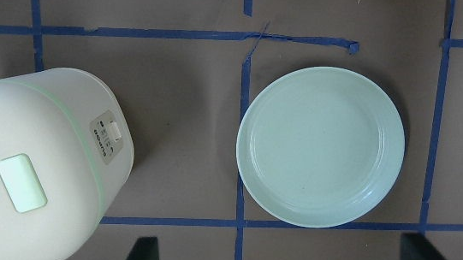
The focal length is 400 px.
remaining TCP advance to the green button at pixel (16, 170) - 14 centimeters
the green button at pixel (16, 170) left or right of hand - left
